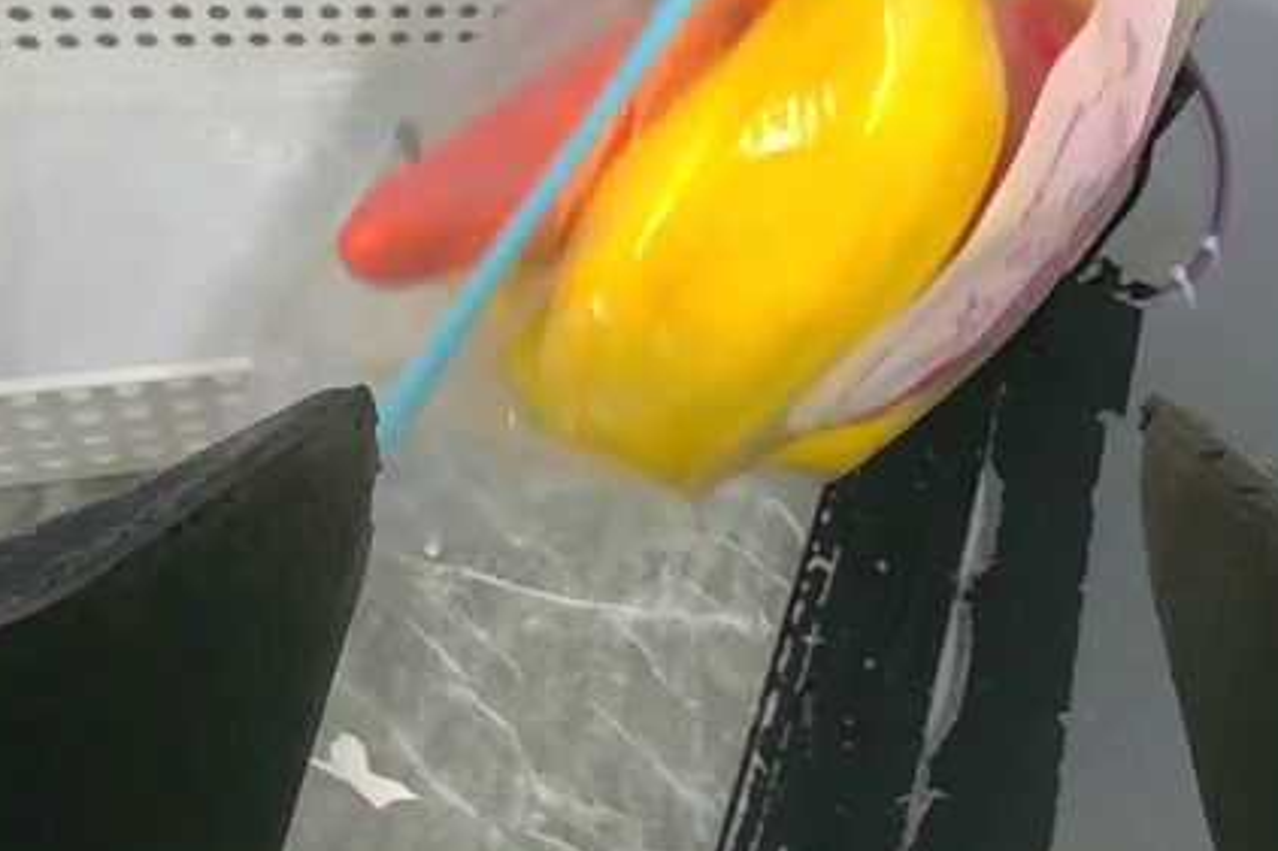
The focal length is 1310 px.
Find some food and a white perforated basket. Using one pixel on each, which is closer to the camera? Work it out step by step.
Food: at (779, 207), depth ~ 22.0 cm
White perforated basket: at (77, 86), depth ~ 55.0 cm
Comparison: 22.0 < 55.0
Answer: food
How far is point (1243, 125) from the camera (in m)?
0.75
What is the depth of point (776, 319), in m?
0.23
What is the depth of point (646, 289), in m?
0.23
